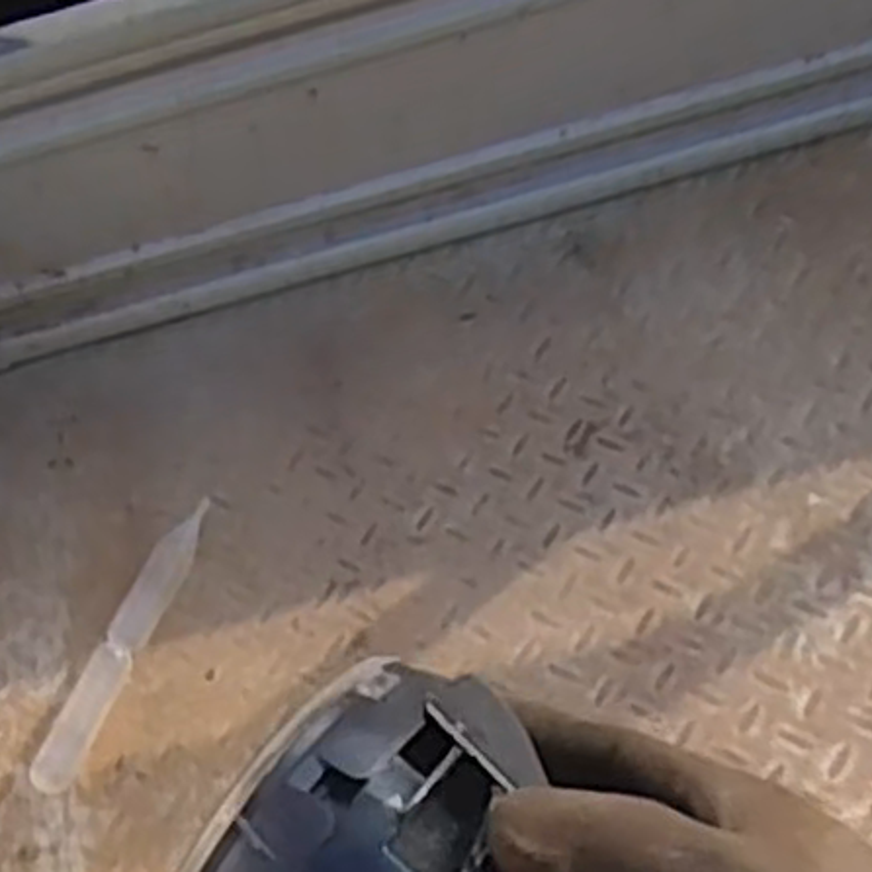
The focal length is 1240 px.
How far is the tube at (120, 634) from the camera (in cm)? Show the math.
Opposite edges: (202, 497), (41, 793)
Actual size: about 24.5 cm
Apparent size = sqrt((202 - 41)^2 + (793 - 497)^2) = 337 px
Depth = focal length * actual size / apparent size = 1240 * 24.5 / 337 = 90.1 cm
